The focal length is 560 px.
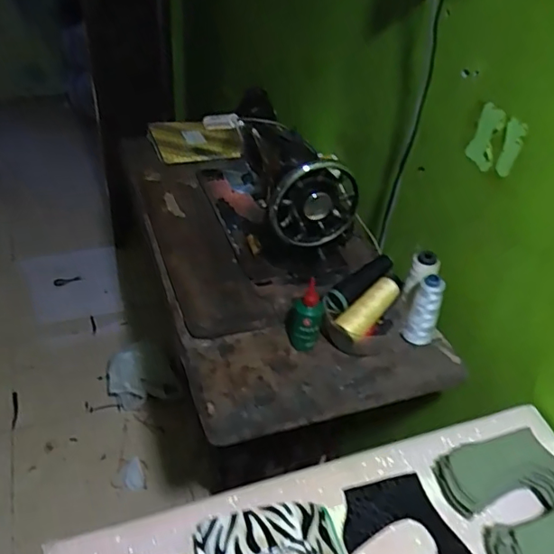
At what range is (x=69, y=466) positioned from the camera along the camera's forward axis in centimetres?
143.0

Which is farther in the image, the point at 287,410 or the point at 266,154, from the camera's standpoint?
the point at 266,154

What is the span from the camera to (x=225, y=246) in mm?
945

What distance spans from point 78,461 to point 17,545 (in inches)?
8.80

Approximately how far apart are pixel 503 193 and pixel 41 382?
1407 millimetres

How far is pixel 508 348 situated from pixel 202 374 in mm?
425

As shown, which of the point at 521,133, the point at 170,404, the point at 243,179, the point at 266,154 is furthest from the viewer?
the point at 170,404

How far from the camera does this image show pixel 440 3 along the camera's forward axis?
29.45 inches

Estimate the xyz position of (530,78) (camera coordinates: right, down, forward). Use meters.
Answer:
(0.317, -0.248, 0.704)

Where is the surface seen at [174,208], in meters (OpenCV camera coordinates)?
(-0.190, -0.126, 1.047)

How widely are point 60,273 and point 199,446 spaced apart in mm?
916

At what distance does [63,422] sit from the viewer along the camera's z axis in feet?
4.96

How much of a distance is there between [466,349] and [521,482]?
24.2 cm

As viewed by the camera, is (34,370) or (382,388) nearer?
(382,388)

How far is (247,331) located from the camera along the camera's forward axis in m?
0.83

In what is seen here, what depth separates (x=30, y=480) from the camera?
54.44 inches

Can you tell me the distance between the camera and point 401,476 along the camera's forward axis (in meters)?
0.65

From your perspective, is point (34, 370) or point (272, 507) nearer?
point (272, 507)

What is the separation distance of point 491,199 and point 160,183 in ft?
2.05

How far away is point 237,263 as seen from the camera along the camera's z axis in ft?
3.04

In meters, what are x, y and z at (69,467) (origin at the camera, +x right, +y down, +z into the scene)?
(-0.524, 0.483, 1.425)

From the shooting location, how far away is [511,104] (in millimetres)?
729

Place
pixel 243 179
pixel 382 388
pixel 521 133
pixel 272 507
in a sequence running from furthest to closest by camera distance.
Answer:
pixel 243 179, pixel 382 388, pixel 521 133, pixel 272 507
